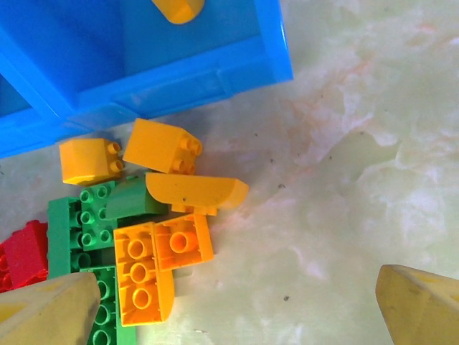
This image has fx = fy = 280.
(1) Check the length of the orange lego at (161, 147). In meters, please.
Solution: 0.048 metres.
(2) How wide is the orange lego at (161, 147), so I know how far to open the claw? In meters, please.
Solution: 0.031 metres.
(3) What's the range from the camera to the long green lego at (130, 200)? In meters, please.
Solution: 0.189 metres.
